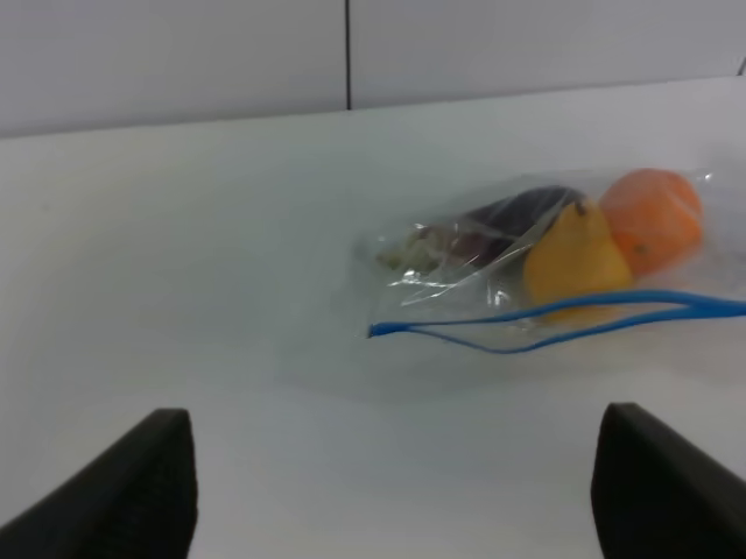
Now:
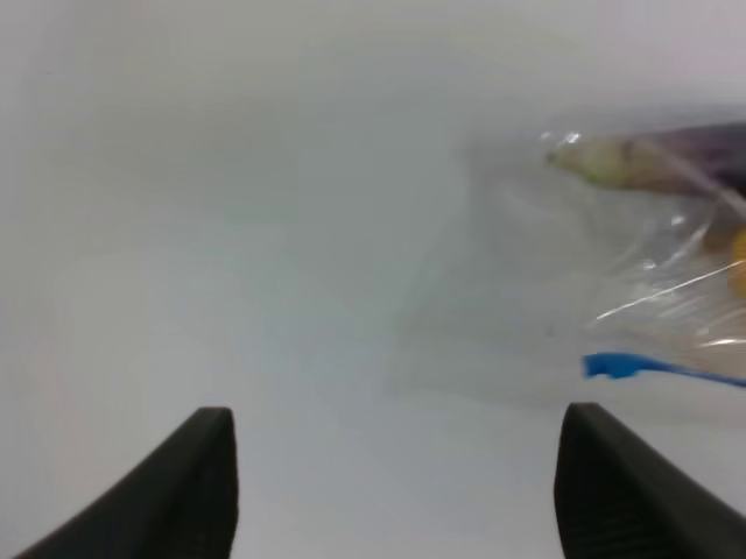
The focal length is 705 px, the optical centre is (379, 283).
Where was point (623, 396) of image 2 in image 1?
[466, 370]
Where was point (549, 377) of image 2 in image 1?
[416, 363]
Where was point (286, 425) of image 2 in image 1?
[233, 408]
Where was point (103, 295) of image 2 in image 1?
[106, 340]
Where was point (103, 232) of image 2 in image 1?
[106, 302]
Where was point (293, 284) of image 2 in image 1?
[238, 322]
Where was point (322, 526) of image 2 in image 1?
[259, 468]
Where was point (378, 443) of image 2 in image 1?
[298, 414]
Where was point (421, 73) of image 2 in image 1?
[325, 190]
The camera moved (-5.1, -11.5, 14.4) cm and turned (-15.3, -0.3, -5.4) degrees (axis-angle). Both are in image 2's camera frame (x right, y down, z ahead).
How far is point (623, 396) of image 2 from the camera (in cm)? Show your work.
In image 1: (466, 370)
Lens distortion: small
With the camera's turn undone = (466, 370) rotated by (15.3, 0.3, 5.4) degrees = (470, 189)
Shift in y = 189 - 396 = -207 px
Pixels from centre = 189 - 283 = -94 px
Depth = (focal length * move down - pixels from centre * move ahead) / shift = (705 * (-11.5) - (-94) * 14.4) / (-207) = (-8107.5 - (-1353.6)) / (-207) = -6753.9 / (-207) = 32.6 cm
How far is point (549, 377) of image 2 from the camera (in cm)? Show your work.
In image 1: (416, 363)
Lens distortion: small
With the camera's turn undone = (416, 363) rotated by (15.3, 0.3, 5.4) degrees = (421, 177)
Shift in y = 177 - 377 = -200 px
Pixels from centre = 177 - 283 = -106 px
Depth = (focal length * move down - pixels from centre * move ahead) / shift = (705 * (-11.5) - (-106) * 14.4) / (-200) = (-8107.5 - (-1526.4)) / (-200) = -6581.1 / (-200) = 32.9 cm
